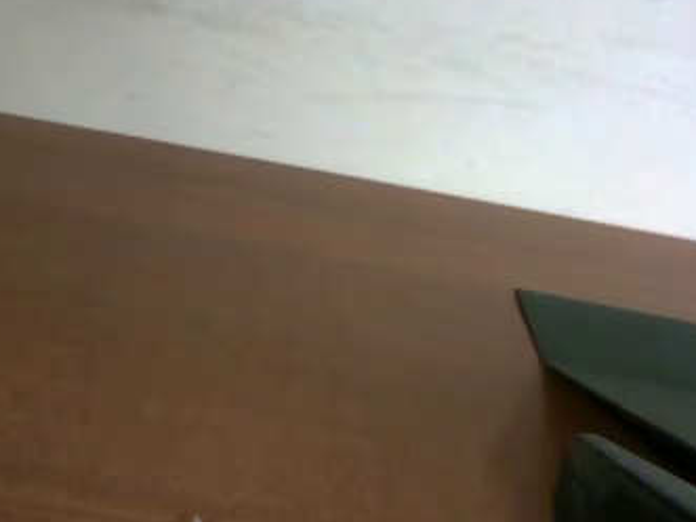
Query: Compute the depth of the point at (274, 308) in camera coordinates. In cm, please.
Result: 43 centimetres
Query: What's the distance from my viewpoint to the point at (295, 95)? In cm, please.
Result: 60 centimetres
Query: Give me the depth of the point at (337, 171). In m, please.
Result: 0.63 metres
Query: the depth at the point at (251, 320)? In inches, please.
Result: 16 inches
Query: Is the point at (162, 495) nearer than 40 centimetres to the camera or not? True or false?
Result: true
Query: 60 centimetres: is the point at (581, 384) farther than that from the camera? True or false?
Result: false
